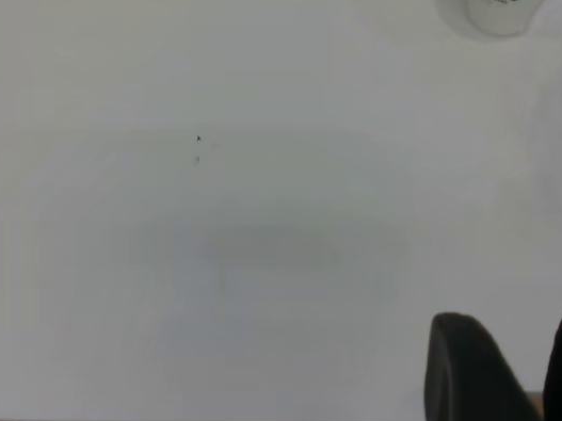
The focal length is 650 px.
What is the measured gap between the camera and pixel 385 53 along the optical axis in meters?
0.60

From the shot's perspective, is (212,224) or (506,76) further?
(506,76)

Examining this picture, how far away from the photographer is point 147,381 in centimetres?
46.7

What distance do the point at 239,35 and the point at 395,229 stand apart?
0.24 m

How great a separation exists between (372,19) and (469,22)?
0.09 metres

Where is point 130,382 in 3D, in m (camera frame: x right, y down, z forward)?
(-0.107, 0.123, 0.467)

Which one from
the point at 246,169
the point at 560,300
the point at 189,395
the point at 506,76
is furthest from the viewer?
the point at 506,76

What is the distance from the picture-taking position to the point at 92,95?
0.58 m

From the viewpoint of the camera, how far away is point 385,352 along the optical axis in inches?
18.74

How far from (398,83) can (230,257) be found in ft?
0.72

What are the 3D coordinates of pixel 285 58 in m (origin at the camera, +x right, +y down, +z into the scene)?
(0.004, -0.139, 0.597)

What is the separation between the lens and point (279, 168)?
0.55 m

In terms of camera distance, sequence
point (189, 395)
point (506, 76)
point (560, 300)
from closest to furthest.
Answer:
point (189, 395) → point (560, 300) → point (506, 76)

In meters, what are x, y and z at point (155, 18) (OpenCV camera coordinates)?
(-0.119, -0.182, 0.618)

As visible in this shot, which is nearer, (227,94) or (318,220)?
(318,220)

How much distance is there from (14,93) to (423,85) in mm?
363

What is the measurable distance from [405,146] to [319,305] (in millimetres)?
160

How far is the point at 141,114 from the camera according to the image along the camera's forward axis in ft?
1.87

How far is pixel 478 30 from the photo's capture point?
611 mm

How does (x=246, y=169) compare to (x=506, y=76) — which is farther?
(x=506, y=76)

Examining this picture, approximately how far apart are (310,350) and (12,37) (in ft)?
1.31

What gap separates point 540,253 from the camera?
51.1cm

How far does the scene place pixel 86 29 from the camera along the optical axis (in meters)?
0.61
